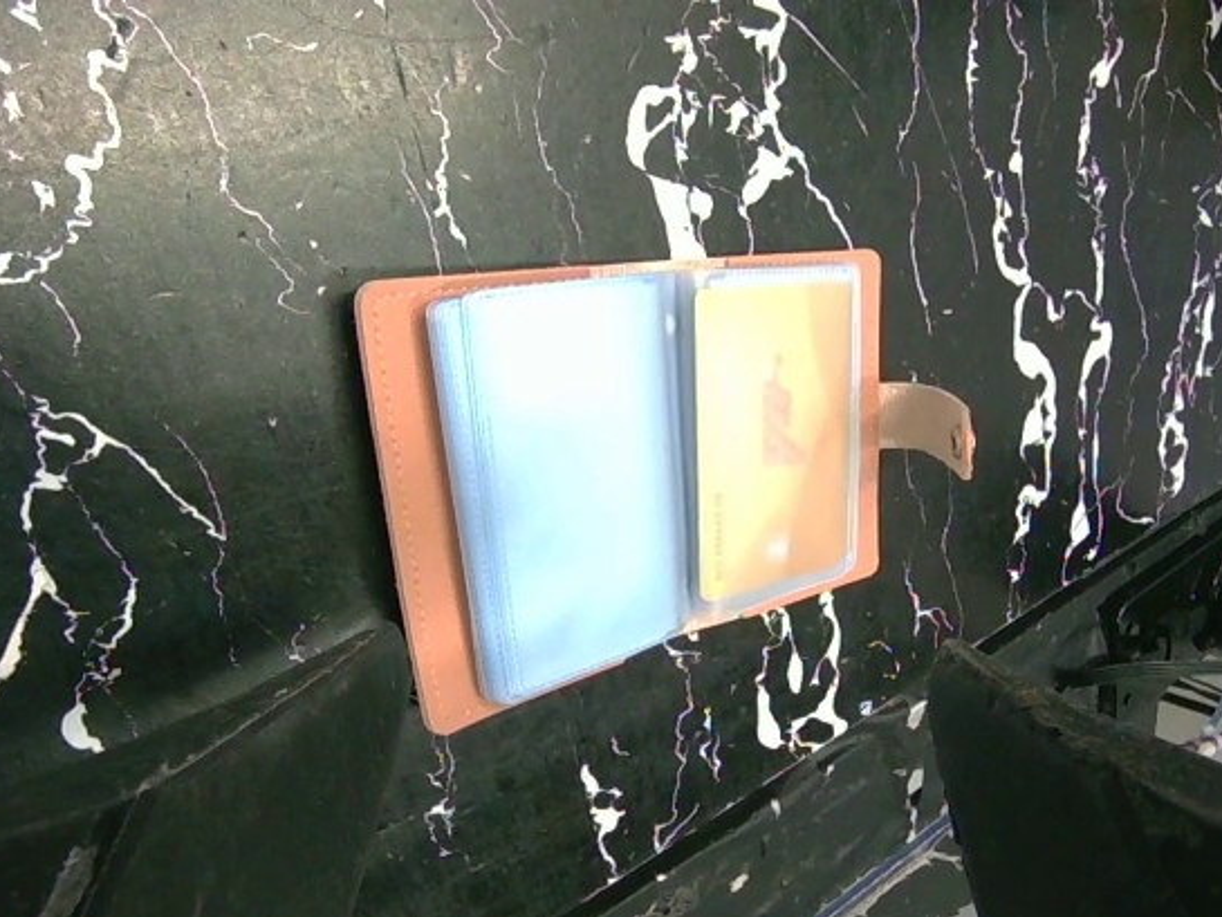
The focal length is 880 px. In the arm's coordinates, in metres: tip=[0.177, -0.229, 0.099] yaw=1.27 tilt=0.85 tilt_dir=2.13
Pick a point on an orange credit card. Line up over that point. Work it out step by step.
Orange credit card: pixel (776, 380)
Spot straight below the gripper: (489, 561)
Gap right in the image ≈ 0.088 m
Gap up in the image ≈ 0.037 m
Image right, in the arm's axes = (cos(yaw), sin(yaw)) = (cos(1.27), sin(1.27)) = (0.296, 0.955)
Image up, in the arm's axes = (-sin(yaw), cos(yaw)) = (-0.955, 0.296)
Move = gap right × image right + gap up × image up = 0.088 × (0.296, 0.955) + 0.037 × (-0.955, 0.296) = (-0.009, 0.095) m
New position = tip + move = (0.177, -0.229) + (-0.009, 0.095) = (0.168, -0.134) m
Length of the move = √((-0.009)² + 0.095²) = 0.095 m
Lined up to begin with (within 0.02 m)? 0.095 ≥ 0.02, so no
